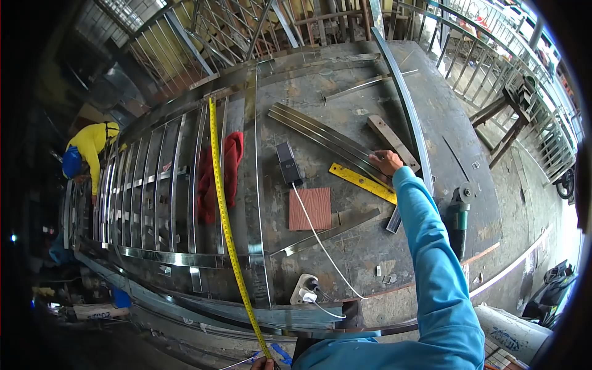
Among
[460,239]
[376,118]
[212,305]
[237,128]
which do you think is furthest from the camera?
[237,128]

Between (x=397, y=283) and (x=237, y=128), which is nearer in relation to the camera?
(x=397, y=283)

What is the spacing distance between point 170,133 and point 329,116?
94.1 cm

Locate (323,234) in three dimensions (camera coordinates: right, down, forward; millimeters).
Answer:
(75, 155, 591)

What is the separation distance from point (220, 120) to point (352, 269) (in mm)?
750

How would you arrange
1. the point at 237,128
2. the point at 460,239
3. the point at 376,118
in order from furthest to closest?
the point at 237,128 → the point at 376,118 → the point at 460,239

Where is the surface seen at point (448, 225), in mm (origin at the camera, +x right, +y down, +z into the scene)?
(540, 141, 522)

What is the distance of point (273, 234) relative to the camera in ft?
2.137

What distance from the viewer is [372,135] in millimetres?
680

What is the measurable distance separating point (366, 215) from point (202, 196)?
633 millimetres

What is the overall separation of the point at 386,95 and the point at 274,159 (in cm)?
56.6

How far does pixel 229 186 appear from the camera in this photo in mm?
716

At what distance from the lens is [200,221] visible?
706mm

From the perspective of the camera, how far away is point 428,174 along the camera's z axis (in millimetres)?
550

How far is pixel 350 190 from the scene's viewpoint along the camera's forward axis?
637 millimetres

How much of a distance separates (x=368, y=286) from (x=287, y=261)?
0.291 meters

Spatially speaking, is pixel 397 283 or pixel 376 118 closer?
pixel 397 283

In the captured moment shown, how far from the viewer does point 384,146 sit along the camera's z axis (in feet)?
2.120

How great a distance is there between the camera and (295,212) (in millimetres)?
645

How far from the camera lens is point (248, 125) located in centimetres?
64.6

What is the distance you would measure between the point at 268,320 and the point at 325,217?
391 millimetres

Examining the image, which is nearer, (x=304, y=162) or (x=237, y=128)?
(x=304, y=162)

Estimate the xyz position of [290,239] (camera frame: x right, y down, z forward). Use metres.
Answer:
(-0.032, 0.182, 0.636)
